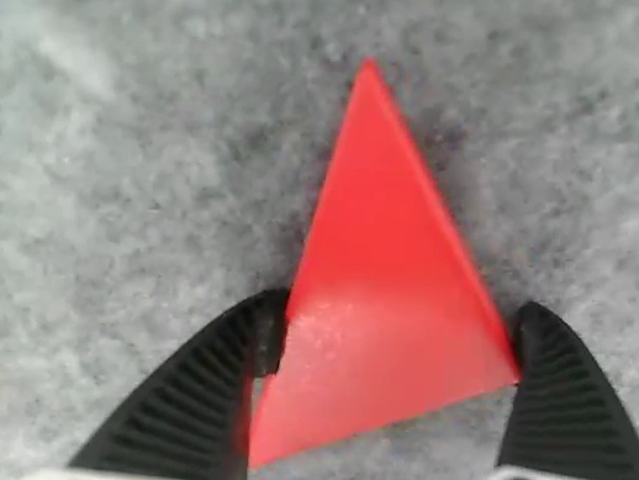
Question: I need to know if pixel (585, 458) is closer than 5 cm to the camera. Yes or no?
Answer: No

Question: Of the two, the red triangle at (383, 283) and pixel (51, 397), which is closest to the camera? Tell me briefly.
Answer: Closer: the red triangle at (383, 283)

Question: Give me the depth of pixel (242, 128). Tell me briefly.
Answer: It's 10.2 cm away.

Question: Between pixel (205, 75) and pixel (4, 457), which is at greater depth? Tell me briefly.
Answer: I think pixel (4, 457).

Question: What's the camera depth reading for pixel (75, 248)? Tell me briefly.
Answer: Depth: 11.8 cm.

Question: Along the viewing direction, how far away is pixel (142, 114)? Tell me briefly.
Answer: Somewhere near 10.3 cm.

